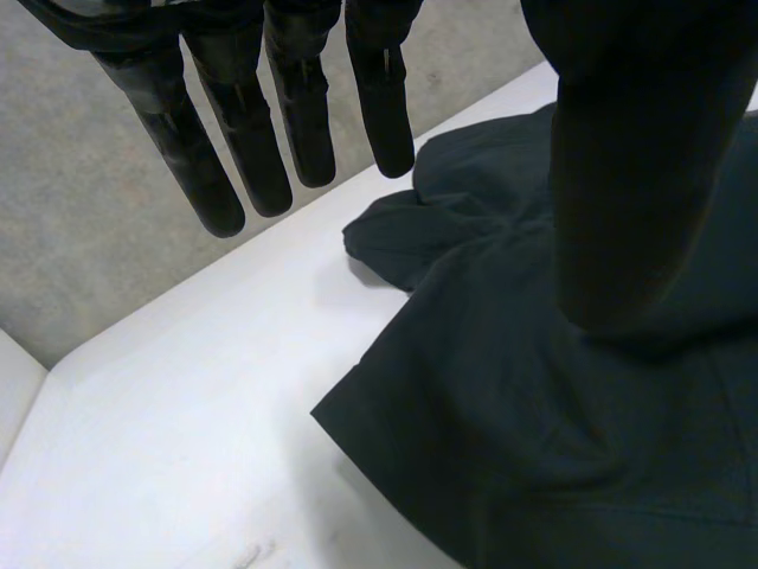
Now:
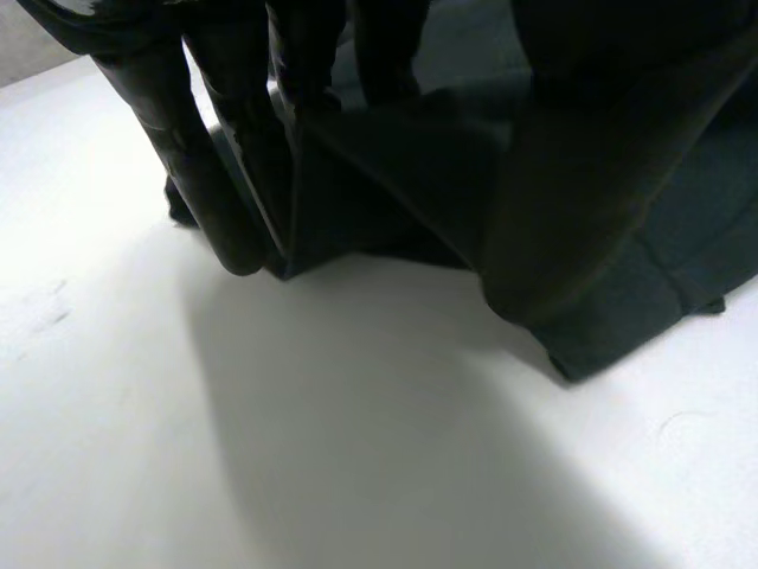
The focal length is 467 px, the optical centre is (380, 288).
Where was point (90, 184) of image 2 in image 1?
[298, 398]
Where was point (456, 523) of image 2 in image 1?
out of view
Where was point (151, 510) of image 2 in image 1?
out of view
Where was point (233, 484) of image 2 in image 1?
out of view
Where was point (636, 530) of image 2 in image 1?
out of view
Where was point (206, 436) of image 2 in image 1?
out of view
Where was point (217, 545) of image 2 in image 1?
out of view
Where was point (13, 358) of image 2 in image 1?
out of view
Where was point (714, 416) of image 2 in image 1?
out of view
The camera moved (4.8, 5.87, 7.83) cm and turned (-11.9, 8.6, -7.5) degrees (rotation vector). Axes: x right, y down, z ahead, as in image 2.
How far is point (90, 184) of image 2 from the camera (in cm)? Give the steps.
Match in image 1: (298, 398)
Lens distortion: small
Without the rotation = (298, 398) rotated by (11.9, -8.6, 7.5) degrees = (218, 285)
Shift in x = 218 − 90 = 128 px
Pixels from centre = 218 − 380 = -162 px
Depth = (focal length × move right − pixels from centre × move ahead) / shift = (467 × 4.8 − (-162) × 7.83) / 128 = (2241.6 − (-1268.46)) / 128 = 3510.06 / 128 = 27.4 cm
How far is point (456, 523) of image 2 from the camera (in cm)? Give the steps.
Match in image 1: out of view, so can't triangulate
Depth by eye ≈ 9.5 cm
